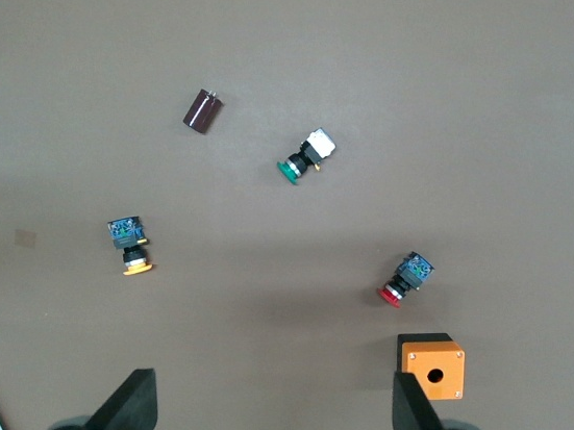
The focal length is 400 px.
The lateral move that lines the hand up with the orange box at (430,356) is 7.3 in to the right.
The approach-axis offset between the TCP and the orange box is 14.3 in.
